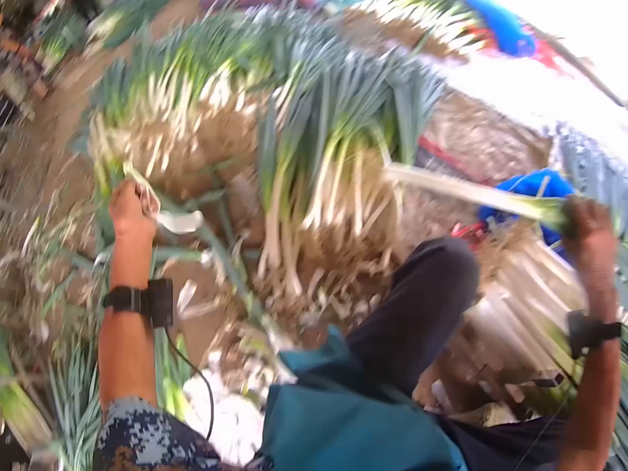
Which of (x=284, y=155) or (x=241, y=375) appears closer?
(x=241, y=375)

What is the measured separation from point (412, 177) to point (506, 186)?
736mm

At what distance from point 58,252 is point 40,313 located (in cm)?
33.8

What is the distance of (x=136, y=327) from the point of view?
32.9 cm

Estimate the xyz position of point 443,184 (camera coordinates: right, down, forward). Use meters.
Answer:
(0.197, -0.079, 0.418)

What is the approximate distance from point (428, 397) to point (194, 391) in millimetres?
723

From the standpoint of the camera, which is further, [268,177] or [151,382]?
[268,177]

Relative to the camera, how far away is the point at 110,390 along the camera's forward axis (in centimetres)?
26.3

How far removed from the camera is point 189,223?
50.8 centimetres

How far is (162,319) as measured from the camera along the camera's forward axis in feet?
1.16

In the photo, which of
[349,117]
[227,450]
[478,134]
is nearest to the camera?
[227,450]

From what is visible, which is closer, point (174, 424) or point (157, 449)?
point (157, 449)

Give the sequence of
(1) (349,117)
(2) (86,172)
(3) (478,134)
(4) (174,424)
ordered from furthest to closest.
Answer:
1. (2) (86,172)
2. (3) (478,134)
3. (1) (349,117)
4. (4) (174,424)

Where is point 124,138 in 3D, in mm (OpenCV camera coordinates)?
(-875, -480, 1147)

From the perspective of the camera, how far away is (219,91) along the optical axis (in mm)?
1067

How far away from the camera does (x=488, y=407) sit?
0.65 m

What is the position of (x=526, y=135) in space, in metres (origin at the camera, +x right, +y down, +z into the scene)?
(0.986, -0.475, 1.061)

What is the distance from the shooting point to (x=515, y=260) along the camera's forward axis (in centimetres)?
55.2

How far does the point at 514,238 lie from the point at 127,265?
74.5 centimetres

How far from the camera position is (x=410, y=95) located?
1034mm

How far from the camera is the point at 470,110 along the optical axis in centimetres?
114.0

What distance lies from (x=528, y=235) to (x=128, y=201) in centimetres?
80.9

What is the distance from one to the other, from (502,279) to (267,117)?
0.93 metres
